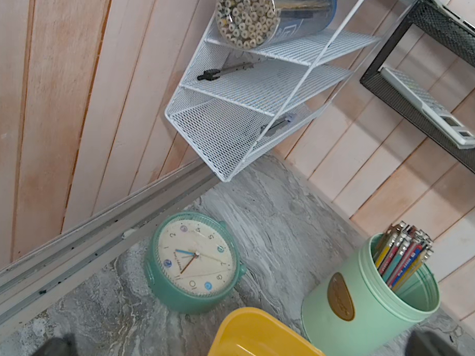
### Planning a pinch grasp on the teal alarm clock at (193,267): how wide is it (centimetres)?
12.8 cm

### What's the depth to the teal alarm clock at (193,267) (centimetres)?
44.2 cm

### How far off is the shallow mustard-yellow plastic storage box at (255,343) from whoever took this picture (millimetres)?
428 mm

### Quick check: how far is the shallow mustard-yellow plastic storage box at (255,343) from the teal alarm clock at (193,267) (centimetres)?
11.4 cm

